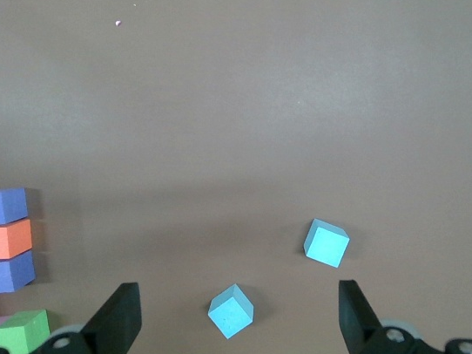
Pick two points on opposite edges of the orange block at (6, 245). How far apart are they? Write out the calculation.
Physical span ≈ 6.1 cm
Edges: (3, 225), (9, 258)
Span in pixels = sqrt((9 - 3)^2 + (258 - 225)^2) = 34 px
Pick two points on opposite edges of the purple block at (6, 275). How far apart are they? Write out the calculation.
Physical span ≈ 6.0 cm
Edges: (3, 260), (11, 291)
Span in pixels = sqrt((11 - 3)^2 + (291 - 260)^2) = 32 px
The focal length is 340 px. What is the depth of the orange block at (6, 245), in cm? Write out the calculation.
Depth = focal length * physical span / span in pixels = 340 * 6.1 / 34 = 61.0 cm
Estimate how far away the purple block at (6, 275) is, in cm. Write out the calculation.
Depth = focal length * physical span / span in pixels = 340 * 6.0 / 32 = 63.8 cm
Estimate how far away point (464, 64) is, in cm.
61.7
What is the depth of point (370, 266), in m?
0.66
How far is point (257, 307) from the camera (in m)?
0.67
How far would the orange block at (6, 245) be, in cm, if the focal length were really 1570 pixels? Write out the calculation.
Depth = focal length * physical span / span in pixels = 1570 * 6.1 / 34 = 281.7 cm
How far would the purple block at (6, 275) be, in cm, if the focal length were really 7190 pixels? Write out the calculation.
Depth = focal length * physical span / span in pixels = 7190 * 6.0 / 32 = 1348.1 cm
